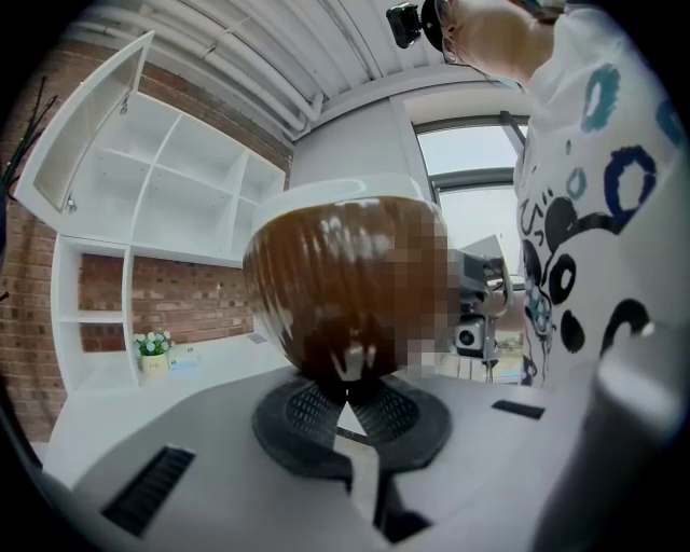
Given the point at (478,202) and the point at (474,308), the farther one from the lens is the point at (478,202).
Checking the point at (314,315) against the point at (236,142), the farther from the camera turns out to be the point at (236,142).
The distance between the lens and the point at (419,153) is 35.2 inches.
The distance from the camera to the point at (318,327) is 2.6 inches.
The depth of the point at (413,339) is 2.7 inches.
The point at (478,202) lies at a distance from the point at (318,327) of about 57.1 inches.
